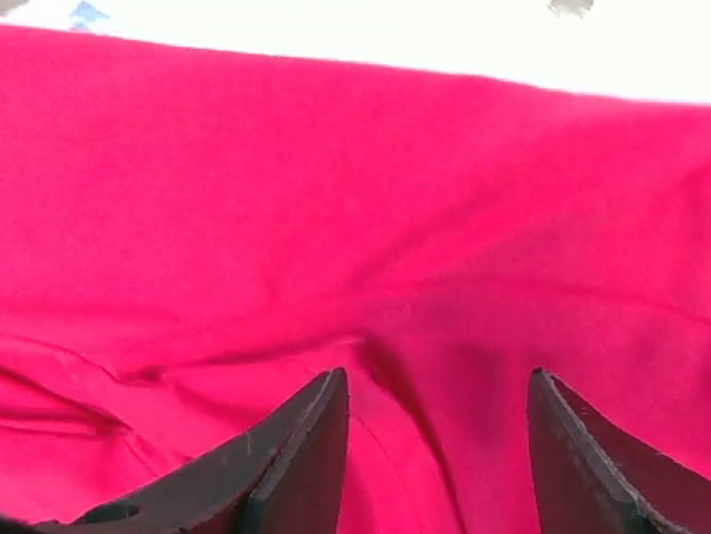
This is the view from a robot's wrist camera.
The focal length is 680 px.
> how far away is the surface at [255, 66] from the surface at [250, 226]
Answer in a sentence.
My estimate is 4.1 cm.
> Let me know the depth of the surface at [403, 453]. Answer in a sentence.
I'd estimate 18.3 cm.
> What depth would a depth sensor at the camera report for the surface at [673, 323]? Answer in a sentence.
The camera is 16.1 cm from the surface at [673, 323].
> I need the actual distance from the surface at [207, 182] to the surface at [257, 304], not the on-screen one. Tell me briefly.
Estimated: 3.5 cm.
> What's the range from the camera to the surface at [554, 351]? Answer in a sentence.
That's 17.1 cm.
